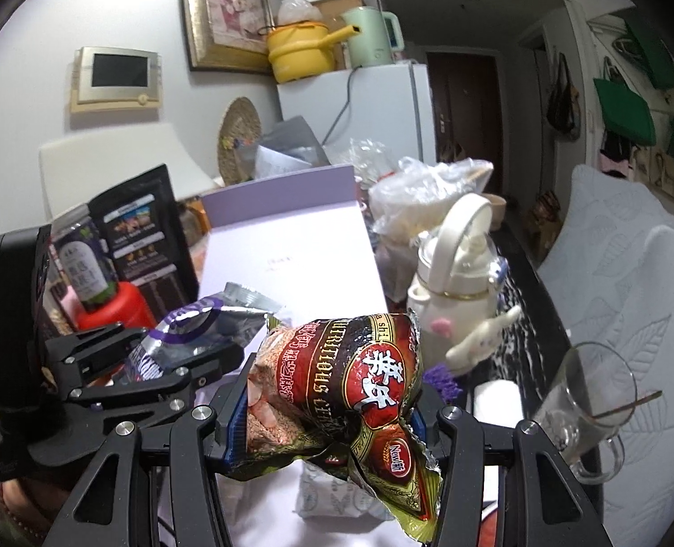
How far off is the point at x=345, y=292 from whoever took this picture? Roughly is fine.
about 31 cm
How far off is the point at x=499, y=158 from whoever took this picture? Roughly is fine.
about 293 cm
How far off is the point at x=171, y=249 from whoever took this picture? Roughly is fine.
about 33 cm
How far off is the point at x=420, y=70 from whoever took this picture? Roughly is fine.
about 66 cm
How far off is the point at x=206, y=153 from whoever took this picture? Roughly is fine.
about 64 cm
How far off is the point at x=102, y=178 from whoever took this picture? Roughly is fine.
about 35 cm
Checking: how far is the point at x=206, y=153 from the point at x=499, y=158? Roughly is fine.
about 359 cm
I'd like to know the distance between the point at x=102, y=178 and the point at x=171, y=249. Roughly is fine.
about 26 cm
